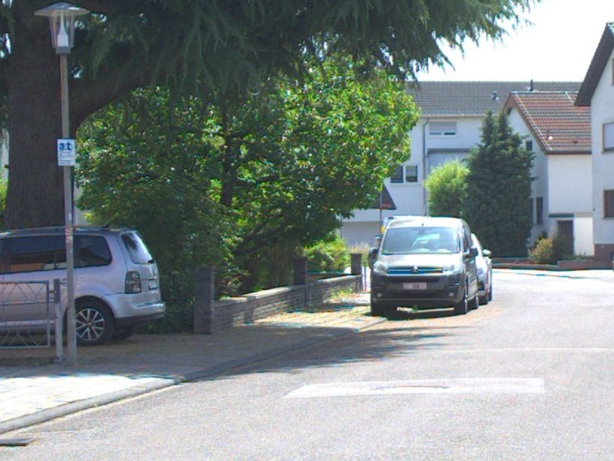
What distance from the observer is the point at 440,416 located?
2049 centimetres

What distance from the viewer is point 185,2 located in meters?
33.5

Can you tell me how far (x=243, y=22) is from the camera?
3337cm

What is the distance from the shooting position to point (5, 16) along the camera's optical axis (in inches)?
1328

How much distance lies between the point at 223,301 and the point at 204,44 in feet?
17.7

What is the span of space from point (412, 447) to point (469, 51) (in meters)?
25.2

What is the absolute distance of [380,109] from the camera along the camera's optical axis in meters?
50.5

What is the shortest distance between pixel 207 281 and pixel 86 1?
9.00m

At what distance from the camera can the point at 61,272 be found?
35.8 m

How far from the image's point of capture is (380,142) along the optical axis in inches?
2010

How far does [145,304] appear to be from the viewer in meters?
35.7

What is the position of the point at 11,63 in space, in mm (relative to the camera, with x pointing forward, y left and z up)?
(41875, 4782, 2695)

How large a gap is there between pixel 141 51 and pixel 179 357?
976 centimetres

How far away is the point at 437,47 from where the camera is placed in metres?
36.0

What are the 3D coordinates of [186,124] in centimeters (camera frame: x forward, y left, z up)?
(5143, 240, 208)

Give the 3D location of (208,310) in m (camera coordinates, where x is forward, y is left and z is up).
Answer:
(39.01, 1.50, -1.20)
